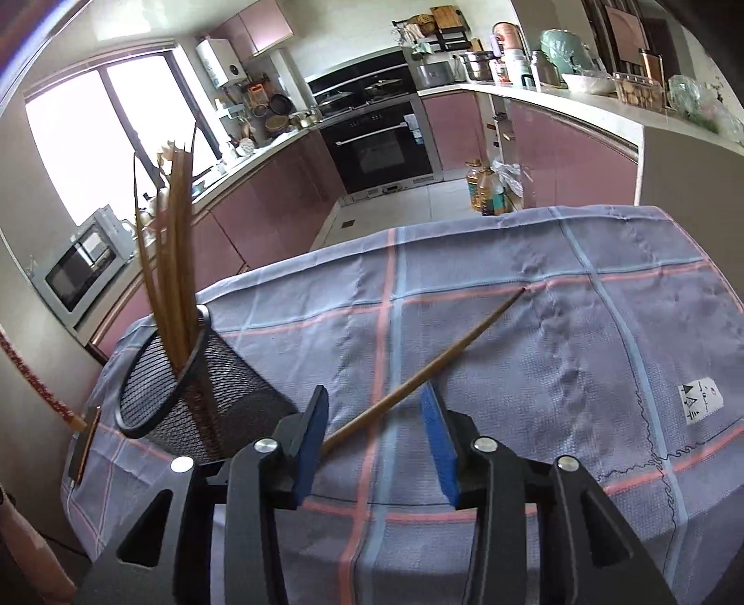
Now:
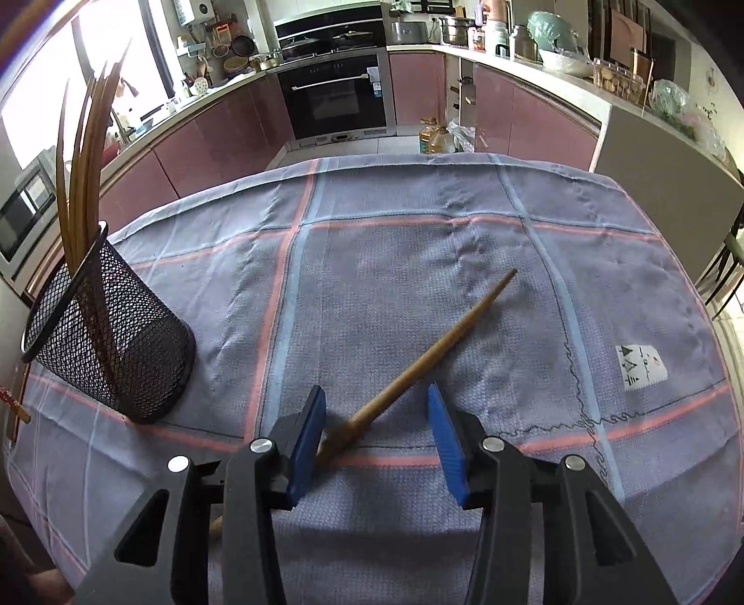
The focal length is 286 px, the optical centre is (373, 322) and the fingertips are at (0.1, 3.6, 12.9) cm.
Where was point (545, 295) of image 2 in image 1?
[616, 348]
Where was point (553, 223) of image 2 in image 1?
[616, 272]
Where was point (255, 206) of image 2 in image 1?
[341, 280]
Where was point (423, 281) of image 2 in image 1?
[513, 348]
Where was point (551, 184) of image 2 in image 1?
[608, 229]
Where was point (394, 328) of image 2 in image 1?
[492, 396]
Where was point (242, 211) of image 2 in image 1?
[329, 284]
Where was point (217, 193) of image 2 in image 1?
[297, 265]
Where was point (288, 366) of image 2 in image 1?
[399, 437]
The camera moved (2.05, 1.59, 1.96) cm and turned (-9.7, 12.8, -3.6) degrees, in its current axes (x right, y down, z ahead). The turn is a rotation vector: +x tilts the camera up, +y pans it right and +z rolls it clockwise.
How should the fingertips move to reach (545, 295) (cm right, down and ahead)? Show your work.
In image 1: (616, 348)
Lens distortion: too large to triangulate
Depth ≈ 14.3 cm
Right of the camera ≈ 9.9 cm
Down from the camera ≈ -1.5 cm
Offset = (right, down, depth) - fingertips = (9.9, -1.5, 14.3) - (0.1, 3.6, 12.9) = (9.8, -5.1, 1.4) cm
Is that point where the fingertips would close? no
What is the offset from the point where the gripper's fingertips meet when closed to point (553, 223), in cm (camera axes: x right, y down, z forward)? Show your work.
In image 1: (616, 272)
Lens distortion: too large to triangulate
Depth ≈ 17.8 cm
Right of the camera ≈ 13.8 cm
Down from the camera ≈ -7.6 cm
Offset = (right, down, depth) - fingertips = (13.8, -7.6, 17.8) - (0.1, 3.6, 12.9) = (13.7, -11.2, 4.9) cm
Is that point where the fingertips would close? no
